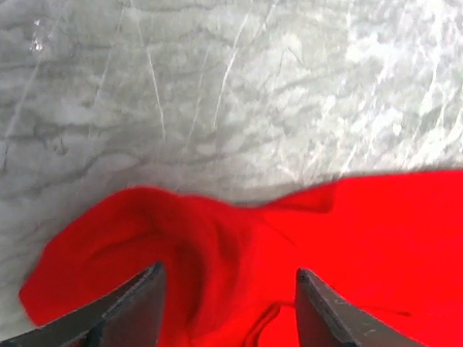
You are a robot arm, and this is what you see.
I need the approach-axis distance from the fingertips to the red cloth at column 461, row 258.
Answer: The forward offset of the red cloth at column 461, row 258 from the gripper's fingertips along the gripper's pointing direction is 109 mm.
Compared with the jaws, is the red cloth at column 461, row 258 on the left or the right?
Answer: Relative to the end effector, the red cloth at column 461, row 258 falls on the right.
